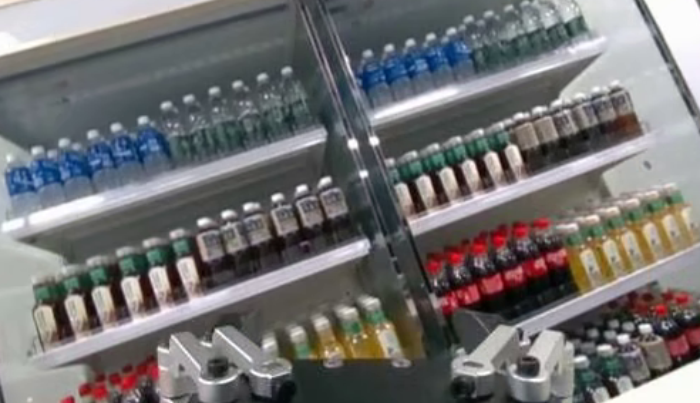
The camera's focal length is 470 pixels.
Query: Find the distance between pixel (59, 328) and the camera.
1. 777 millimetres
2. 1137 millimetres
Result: 2.
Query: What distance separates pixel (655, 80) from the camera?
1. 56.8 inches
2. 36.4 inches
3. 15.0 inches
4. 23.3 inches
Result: 1.
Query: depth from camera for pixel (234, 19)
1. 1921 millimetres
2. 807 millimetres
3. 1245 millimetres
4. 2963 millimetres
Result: 3.
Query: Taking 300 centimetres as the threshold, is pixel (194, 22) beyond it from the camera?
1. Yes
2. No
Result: 2.
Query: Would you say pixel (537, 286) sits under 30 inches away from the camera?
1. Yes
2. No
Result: 2.
